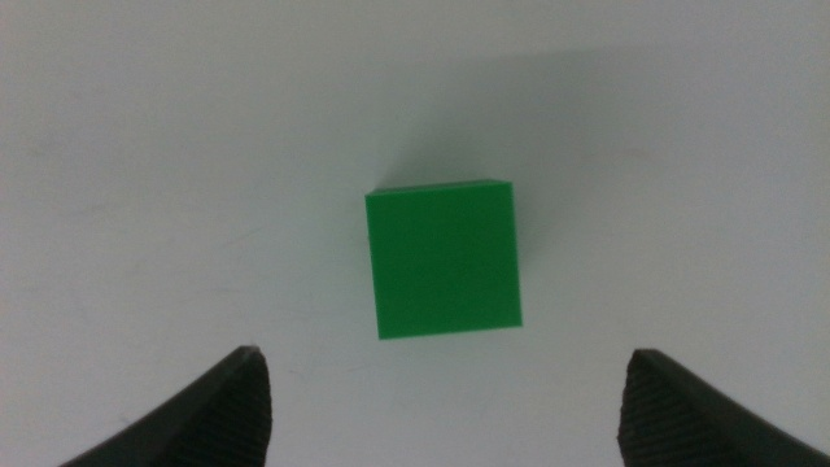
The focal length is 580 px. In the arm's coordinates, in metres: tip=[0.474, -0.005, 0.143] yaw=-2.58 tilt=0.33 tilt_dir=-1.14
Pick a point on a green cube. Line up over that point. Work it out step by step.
Green cube: pixel (444, 261)
Going straight down, the gripper lands at: (422, 326)
Gap right in the picture ≈ 0.007 m
Gap up in the picture ≈ 0.023 m
Picture right, in the arm's axes = (cos(yaw), sin(yaw)) = (cos(-2.58), sin(-2.58)) = (-0.846, -0.533)
Picture up, in the arm's axes = (-sin(yaw), cos(yaw)) = (0.533, -0.846)
Move = gap right × picture right + gap up × picture up = 0.007 × (-0.846, -0.533) + 0.023 × (0.533, -0.846) = (0.006, -0.023) m
New position = tip + move = (0.474, -0.005) + (0.006, -0.023) = (0.480, -0.028) m
Length of the move = √(0.006² + (-0.023)²) = 0.024 m
Already lined up (within 0.02 m)? 0.024 ≥ 0.02, so no
